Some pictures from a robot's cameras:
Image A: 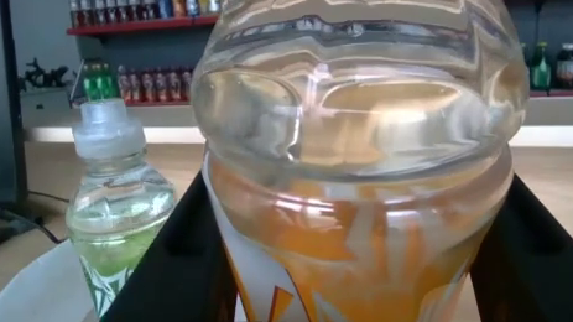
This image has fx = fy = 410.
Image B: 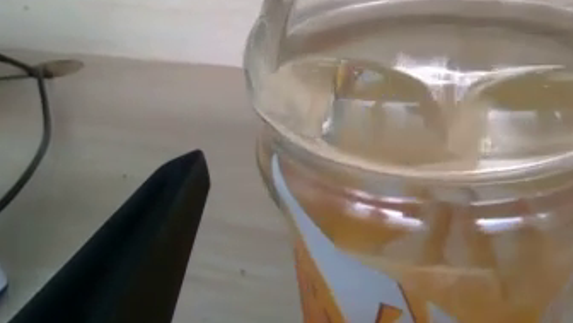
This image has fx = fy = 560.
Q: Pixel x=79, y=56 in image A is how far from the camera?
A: 2.2 m, roughly.
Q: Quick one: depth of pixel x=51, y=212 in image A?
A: Somewhere near 0.7 m.
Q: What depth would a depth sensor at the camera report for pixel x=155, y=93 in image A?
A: Its depth is about 2.1 m.
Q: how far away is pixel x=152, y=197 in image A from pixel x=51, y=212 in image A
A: About 0.6 m, straight-line.
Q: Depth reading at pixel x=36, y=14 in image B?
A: 0.6 m, roughly.
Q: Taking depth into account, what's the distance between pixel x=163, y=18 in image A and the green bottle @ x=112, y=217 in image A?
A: Estimated: 1.9 m.
